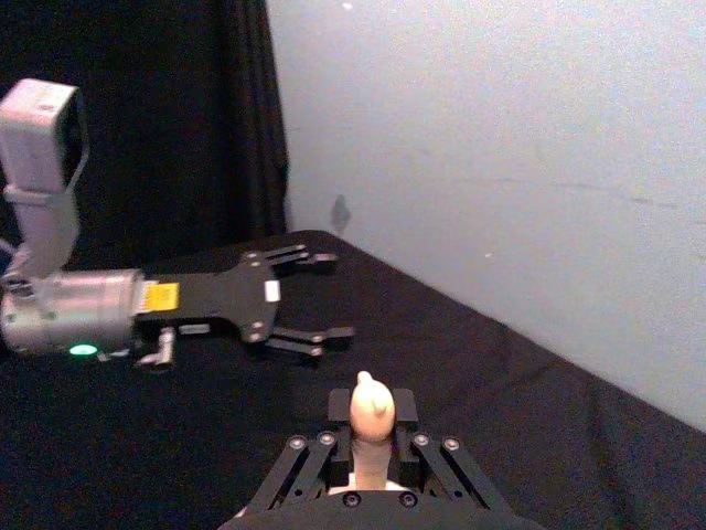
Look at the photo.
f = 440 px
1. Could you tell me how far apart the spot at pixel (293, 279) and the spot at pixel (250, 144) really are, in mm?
365
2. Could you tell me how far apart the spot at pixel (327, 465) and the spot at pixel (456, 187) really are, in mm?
457
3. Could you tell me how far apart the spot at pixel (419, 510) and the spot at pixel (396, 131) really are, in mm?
561
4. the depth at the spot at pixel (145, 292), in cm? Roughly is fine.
31
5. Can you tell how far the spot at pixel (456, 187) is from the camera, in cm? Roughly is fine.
53
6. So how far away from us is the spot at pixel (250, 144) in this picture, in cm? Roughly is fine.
88
